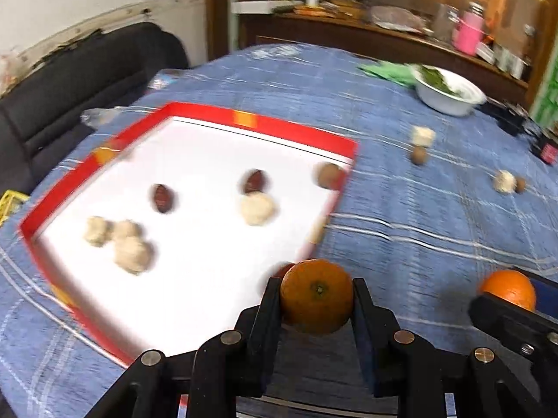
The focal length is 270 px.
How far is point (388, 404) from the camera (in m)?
0.13
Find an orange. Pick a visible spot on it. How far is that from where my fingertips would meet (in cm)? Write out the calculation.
Where the fingertips would meet: pixel (310, 288), depth ≈ 13.1 cm
Orange: pixel (314, 289), depth ≈ 9.9 cm
Ahead = object depth - fingertip depth = 9.9 - 13.1 = -3.2 cm
Right of the fingertips ≈ 0.2 cm
Down from the fingertips ≈ -0.8 cm
Total distance = √(ahead² + right² + down²) = √((-3.2)² + 0.2² + (-0.8)²) = 3.3 cm
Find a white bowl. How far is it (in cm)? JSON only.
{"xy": [450, 105], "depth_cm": 40.1}
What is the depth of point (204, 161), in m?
0.26
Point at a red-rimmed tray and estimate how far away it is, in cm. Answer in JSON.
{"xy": [213, 263], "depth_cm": 18.2}
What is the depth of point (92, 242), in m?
0.17
